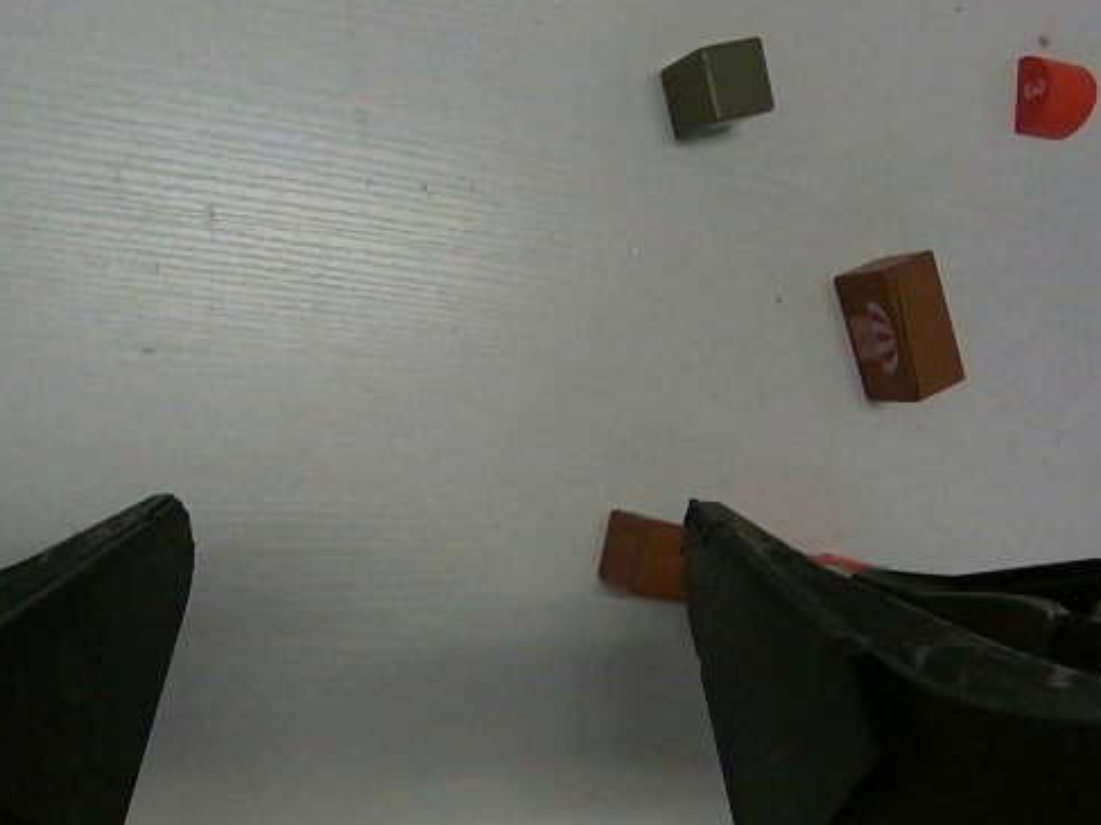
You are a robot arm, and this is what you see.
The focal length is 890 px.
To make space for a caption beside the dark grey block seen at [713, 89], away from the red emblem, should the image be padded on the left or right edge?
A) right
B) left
B
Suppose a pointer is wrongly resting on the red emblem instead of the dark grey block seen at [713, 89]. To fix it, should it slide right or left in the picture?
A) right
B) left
B
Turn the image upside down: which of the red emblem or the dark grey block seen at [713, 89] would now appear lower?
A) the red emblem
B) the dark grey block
B
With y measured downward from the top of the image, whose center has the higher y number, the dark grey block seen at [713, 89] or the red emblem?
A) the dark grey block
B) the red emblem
B
